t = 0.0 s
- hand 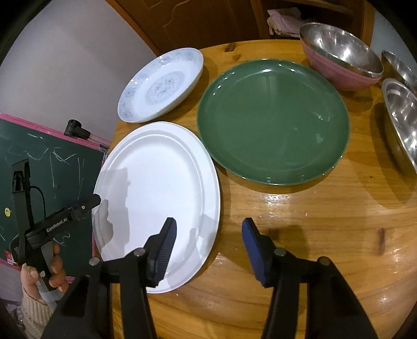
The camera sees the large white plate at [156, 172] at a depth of 201 mm.
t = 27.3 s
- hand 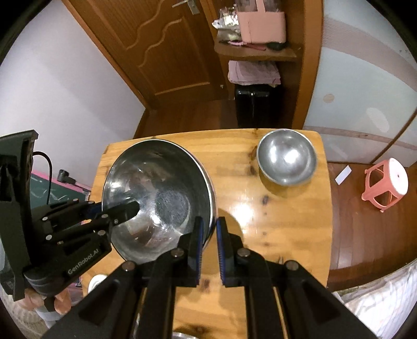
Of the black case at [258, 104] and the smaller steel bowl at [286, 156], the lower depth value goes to the smaller steel bowl.
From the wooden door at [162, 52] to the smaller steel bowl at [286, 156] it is 1199 mm.
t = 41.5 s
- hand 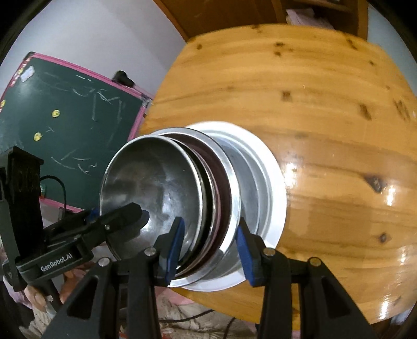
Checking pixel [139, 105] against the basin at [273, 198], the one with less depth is the basin at [273, 198].
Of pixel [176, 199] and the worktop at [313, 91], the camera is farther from the worktop at [313, 91].
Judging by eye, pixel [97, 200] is 472 mm from the camera.
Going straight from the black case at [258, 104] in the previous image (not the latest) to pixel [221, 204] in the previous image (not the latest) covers 741 mm.
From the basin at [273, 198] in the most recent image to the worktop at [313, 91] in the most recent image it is 185 mm.
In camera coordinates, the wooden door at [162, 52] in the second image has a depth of 875 mm.
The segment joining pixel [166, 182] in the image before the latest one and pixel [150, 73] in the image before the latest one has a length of 1353 mm.
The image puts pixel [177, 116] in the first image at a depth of 218 mm.
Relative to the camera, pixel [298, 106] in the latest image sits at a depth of 188 mm.
